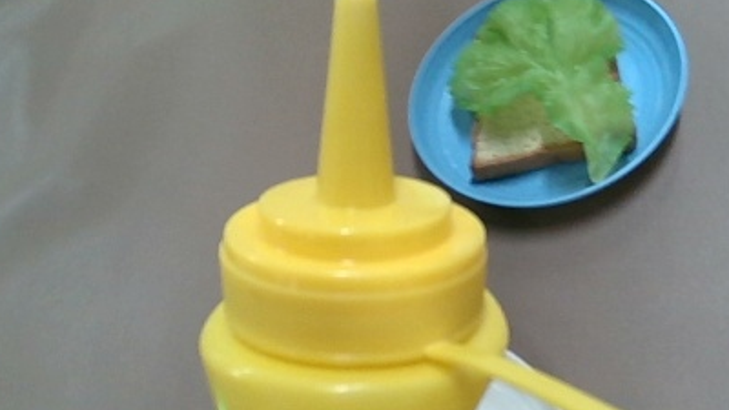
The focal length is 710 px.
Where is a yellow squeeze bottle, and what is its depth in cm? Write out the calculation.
Position in the image: (354, 266)
Endpoints: (223, 302), (476, 401)
Size in pixels = sqrt((476 - 223)**2 + (401 - 302)**2) = 272 px
Real size ~ 3.9 cm
Distance = focal length * real size / size in pixels = 710 * 3.9 / 272 = 10.2 cm
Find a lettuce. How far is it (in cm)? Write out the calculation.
Position in the image: (545, 48)
Endpoints: (482, 26), (632, 108)
Size in pixels = sqrt((632 - 482)**2 + (108 - 26)**2) = 171 px
Real size ~ 12.3 cm
Distance = focal length * real size / size in pixels = 710 * 12.3 / 171 = 51.1 cm
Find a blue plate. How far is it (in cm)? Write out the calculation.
Position in the image: (655, 61)
Endpoints: (413, 137), (684, 47)
Size in pixels = sqrt((684 - 413)**2 + (137 - 47)**2) = 286 px
Real size ~ 19.1 cm
Distance = focal length * real size / size in pixels = 710 * 19.1 / 286 = 47.4 cm
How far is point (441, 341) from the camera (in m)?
0.10
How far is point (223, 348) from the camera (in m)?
0.10
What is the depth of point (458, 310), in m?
0.10
